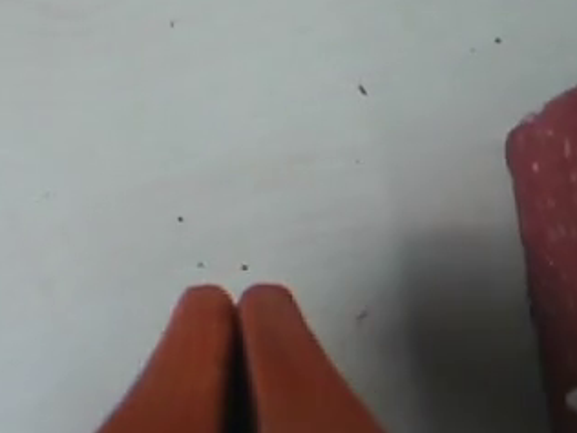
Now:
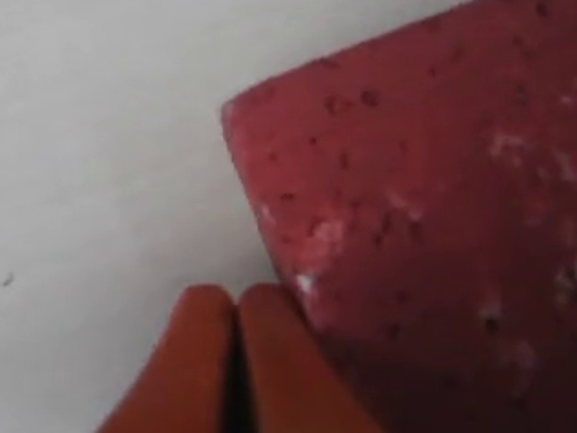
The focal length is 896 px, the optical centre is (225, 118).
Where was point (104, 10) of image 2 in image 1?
[467, 76]
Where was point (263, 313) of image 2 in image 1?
on the gripper
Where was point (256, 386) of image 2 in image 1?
on the gripper
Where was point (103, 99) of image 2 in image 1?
[459, 156]
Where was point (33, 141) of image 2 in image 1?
[393, 186]
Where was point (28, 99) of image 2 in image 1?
[391, 148]
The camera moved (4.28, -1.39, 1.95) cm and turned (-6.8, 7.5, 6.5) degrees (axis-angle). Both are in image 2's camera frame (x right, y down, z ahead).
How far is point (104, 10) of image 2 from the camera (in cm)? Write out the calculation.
In image 1: (467, 76)
Lens distortion: small
Without the rotation = (467, 76) rotated by (6.8, -7.5, -6.5) degrees = (335, -50)
Disparity in x = 335 - 104 = 231 px
Pixels from centre = 335 - 225 = 110 px
Depth = (focal length · move right - pixels from centre · move ahead) / disparity = (896 · 4.28 - 110 · 1.95) / 231 = (3834.88 - 214.5) / 231 = 3620.38 / 231 = 15.7 cm
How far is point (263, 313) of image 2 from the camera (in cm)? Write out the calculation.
In image 1: it moves with the camera, so can't triangulate
Depth ≈ 10.5 cm
